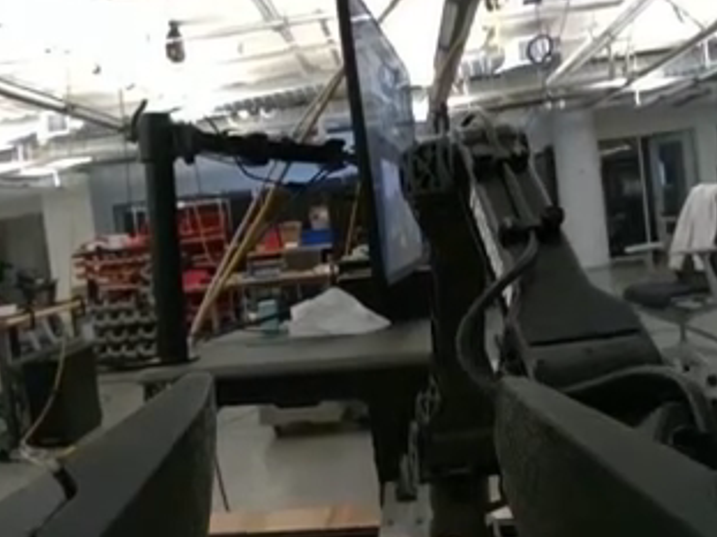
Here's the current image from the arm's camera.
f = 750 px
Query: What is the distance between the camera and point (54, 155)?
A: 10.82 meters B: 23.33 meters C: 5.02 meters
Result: C: 5.02 meters
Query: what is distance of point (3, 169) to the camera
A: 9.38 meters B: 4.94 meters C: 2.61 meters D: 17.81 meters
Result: B: 4.94 meters
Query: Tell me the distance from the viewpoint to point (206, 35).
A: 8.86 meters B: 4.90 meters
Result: B: 4.90 meters
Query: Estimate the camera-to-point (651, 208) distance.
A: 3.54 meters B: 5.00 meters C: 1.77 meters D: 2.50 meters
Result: B: 5.00 meters
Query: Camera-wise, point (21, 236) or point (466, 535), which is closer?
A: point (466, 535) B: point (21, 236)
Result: A: point (466, 535)
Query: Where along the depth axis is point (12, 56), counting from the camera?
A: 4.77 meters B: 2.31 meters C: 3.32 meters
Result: A: 4.77 meters
